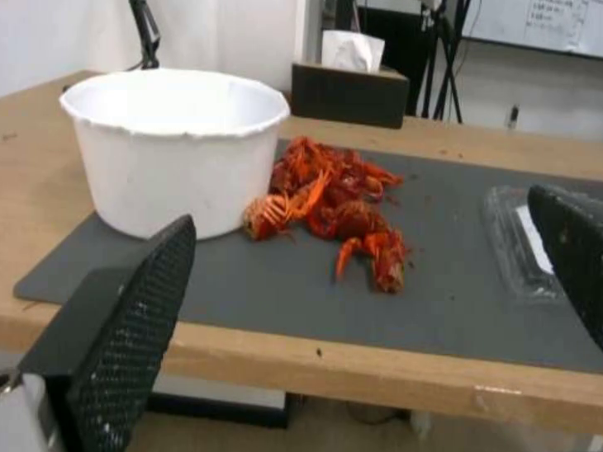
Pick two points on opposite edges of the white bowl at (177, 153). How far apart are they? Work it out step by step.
Real size ≈ 17.8 cm
Edge pixels: (81, 151), (273, 156)
Apparent size = √((273 - 81)² + (156 - 151)²) = 192 px
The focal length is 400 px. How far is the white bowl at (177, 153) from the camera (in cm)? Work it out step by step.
Depth = focal length × real size / apparent size = 400 × 17.8 / 192 = 37.1 cm
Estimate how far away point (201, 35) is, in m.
0.869
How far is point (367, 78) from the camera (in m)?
0.776
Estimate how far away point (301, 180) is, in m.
0.495
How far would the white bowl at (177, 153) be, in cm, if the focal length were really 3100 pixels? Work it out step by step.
Depth = focal length × real size / apparent size = 3100 × 17.8 / 192 = 287.4 cm
